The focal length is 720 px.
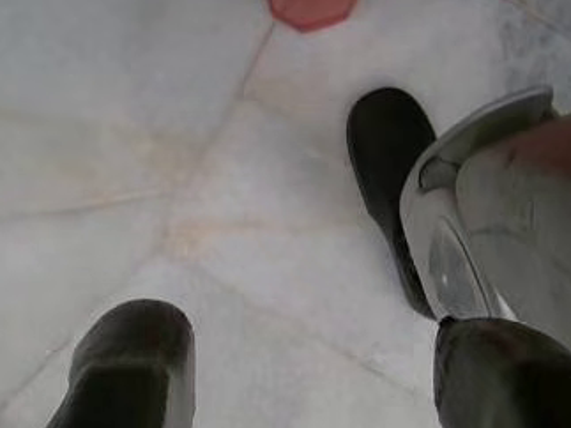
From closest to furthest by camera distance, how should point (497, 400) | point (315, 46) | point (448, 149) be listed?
point (497, 400), point (448, 149), point (315, 46)

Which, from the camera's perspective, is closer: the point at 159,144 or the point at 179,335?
the point at 179,335

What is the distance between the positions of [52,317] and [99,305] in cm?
4.6

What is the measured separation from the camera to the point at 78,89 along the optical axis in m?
0.610

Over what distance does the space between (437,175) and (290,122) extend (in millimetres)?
326

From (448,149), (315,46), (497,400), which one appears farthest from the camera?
(315,46)

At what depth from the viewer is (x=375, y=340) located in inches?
24.50

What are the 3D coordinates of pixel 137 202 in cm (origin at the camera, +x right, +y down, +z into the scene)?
(-13.0, -0.9, 61.8)

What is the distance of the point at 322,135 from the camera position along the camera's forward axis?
0.610m

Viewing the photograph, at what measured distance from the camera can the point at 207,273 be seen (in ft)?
2.039

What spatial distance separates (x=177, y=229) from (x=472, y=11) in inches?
11.96

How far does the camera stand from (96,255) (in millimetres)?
623

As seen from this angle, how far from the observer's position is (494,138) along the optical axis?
0.888ft

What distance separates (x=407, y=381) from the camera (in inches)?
24.55

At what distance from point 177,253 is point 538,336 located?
21.52 inches

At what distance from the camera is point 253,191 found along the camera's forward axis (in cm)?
61.5

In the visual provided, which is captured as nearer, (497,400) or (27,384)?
(497,400)

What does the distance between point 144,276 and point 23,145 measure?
155 millimetres

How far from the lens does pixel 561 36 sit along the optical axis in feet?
1.971

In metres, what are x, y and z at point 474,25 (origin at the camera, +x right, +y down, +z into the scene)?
(0.153, -0.152, 0.601)

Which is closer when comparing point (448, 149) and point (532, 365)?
point (532, 365)

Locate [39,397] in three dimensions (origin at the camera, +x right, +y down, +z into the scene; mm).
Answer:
(-226, 168, 634)

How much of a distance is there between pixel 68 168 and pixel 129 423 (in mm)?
580
